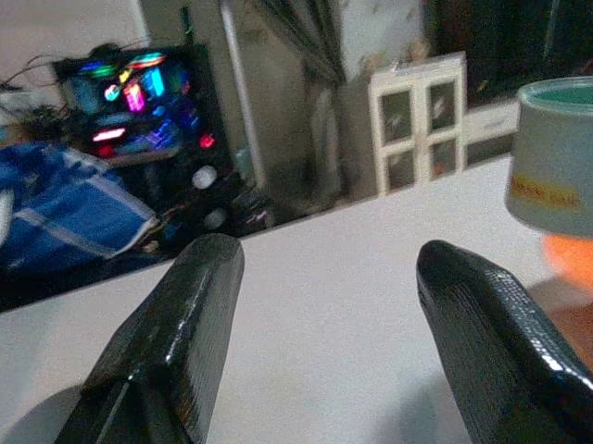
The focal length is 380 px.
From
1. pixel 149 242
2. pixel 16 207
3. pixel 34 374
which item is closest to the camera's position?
pixel 34 374

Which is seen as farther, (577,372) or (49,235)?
(49,235)

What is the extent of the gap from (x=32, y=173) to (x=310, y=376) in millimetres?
599

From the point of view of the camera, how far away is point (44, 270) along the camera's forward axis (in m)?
0.630

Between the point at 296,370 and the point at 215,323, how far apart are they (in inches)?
11.02

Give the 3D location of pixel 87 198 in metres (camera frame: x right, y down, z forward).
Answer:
(-0.383, -0.046, 0.671)

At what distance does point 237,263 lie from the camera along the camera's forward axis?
0.097 m

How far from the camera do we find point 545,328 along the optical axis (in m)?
0.062

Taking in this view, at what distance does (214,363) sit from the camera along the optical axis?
0.077m

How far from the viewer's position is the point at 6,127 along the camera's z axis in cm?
85.6

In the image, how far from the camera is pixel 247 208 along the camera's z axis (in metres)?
0.864

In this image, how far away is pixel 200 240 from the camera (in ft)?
0.296

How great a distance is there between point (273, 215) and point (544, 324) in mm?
811

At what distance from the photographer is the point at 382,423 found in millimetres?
270

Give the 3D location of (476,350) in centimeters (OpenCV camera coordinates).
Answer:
(3.3, 2.4, 7.1)

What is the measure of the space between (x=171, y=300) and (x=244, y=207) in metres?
0.805

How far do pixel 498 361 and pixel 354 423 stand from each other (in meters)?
0.244

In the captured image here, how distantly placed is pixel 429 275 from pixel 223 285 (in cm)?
5.1

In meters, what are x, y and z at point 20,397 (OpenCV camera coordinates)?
(-0.270, 0.168, 0.361)

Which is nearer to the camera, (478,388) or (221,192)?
(478,388)

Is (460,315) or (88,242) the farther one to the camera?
(88,242)

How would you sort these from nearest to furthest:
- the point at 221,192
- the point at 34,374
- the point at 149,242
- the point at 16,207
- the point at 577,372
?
the point at 577,372 → the point at 34,374 → the point at 16,207 → the point at 149,242 → the point at 221,192

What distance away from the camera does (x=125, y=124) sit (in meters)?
1.049
